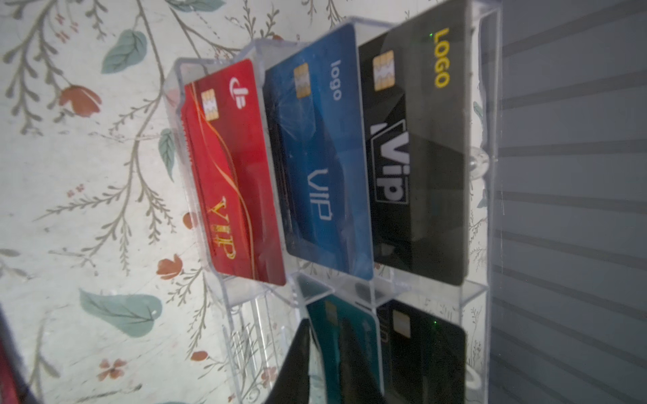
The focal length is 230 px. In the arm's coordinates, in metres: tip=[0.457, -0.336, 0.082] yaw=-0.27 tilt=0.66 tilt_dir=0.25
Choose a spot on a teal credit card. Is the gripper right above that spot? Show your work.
Teal credit card: pixel (353, 310)
Going straight down, the gripper lands at: (266, 273)
Offset right in the image ~ 0.015 m
Offset up in the image ~ 0.005 m (measured in the arm's xy plane; from this camera angle, the point appears below the landing spot)
Image right, in the arm's axes = (cos(yaw), sin(yaw)) = (cos(-0.27), sin(-0.27)) = (0.964, -0.267)
Image up, in the arm's axes = (-sin(yaw), cos(yaw)) = (0.267, 0.964)
Move = offset right * image right + offset up * image up = 0.015 * (0.964, -0.267) + 0.005 * (0.267, 0.964) = (0.016, 0.001) m
Goal = tip + move = (0.457, -0.336) + (0.016, 0.001) = (0.473, -0.335) m
Distance to move = sqrt(0.016**2 + 0.001**2) = 0.016 m
Lined up (within 0.02 m)? 0.016 < 0.02, so yes
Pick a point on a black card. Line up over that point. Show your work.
Black card: pixel (420, 140)
Going straight down, the gripper lands at: (266, 273)
Offset right in the image ~ 0.029 m
Offset up in the image ~ 0.072 m
Image right, in the arm's axes = (cos(yaw), sin(yaw)) = (cos(-0.27), sin(-0.27)) = (0.964, -0.267)
Image up, in the arm's axes = (-sin(yaw), cos(yaw)) = (0.267, 0.964)
Move = offset right * image right + offset up * image up = 0.029 * (0.964, -0.267) + 0.072 * (0.267, 0.964) = (0.047, 0.062) m
Goal = tip + move = (0.457, -0.336) + (0.047, 0.062) = (0.504, -0.274) m
Distance to move = sqrt(0.047**2 + 0.062**2) = 0.078 m
Lined up already (within 0.02 m)? 0.078 >= 0.02, so no
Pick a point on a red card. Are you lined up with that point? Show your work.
Red card: pixel (238, 168)
Going straight down, the gripper lands at: (266, 273)
Offset right in the image ~ -0.022 m
Offset up in the image ~ 0.064 m
Image right, in the arm's axes = (cos(yaw), sin(yaw)) = (cos(-0.27), sin(-0.27)) = (0.964, -0.267)
Image up, in the arm's axes = (-sin(yaw), cos(yaw)) = (0.267, 0.964)
Move = offset right * image right + offset up * image up = -0.022 * (0.964, -0.267) + 0.064 * (0.267, 0.964) = (-0.004, 0.068) m
Goal = tip + move = (0.457, -0.336) + (-0.004, 0.068) = (0.453, -0.268) m
Distance to move = sqrt((-0.004)**2 + 0.068**2) = 0.068 m
Lined up (within 0.02 m)? 0.068 >= 0.02, so no
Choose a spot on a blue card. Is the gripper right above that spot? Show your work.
Blue card: pixel (325, 150)
Going straight down, the gripper lands at: (266, 273)
Offset right in the image ~ 0.006 m
Offset up in the image ~ 0.069 m
Image right, in the arm's axes = (cos(yaw), sin(yaw)) = (cos(-0.27), sin(-0.27)) = (0.964, -0.267)
Image up, in the arm's axes = (-sin(yaw), cos(yaw)) = (0.267, 0.964)
Move = offset right * image right + offset up * image up = 0.006 * (0.964, -0.267) + 0.069 * (0.267, 0.964) = (0.024, 0.065) m
Goal = tip + move = (0.457, -0.336) + (0.024, 0.065) = (0.481, -0.271) m
Distance to move = sqrt(0.024**2 + 0.065**2) = 0.069 m
Lined up (within 0.02 m)? 0.069 >= 0.02, so no
